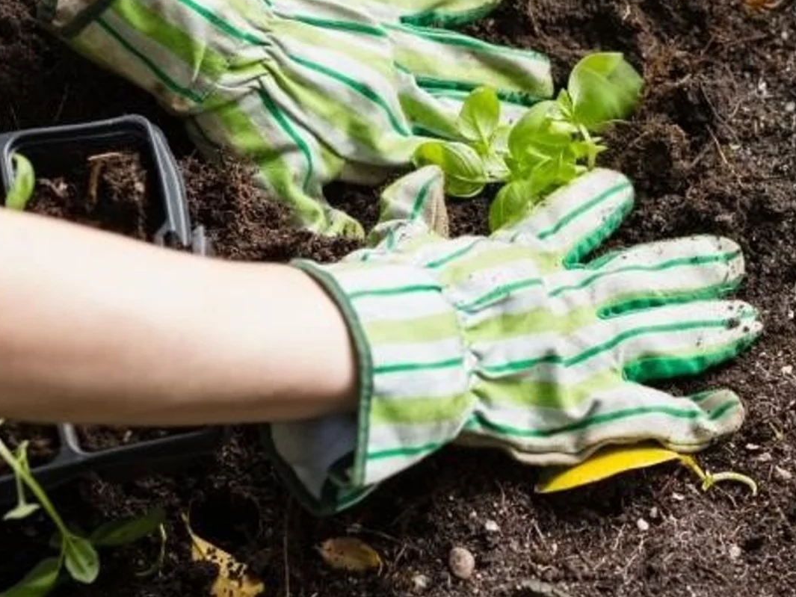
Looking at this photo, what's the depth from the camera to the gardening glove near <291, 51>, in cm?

113.9

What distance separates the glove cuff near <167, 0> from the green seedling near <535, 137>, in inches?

7.5

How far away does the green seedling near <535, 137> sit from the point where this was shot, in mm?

1157

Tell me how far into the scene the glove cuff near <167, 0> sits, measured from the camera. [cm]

110.0

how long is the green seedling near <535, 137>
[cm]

11.1

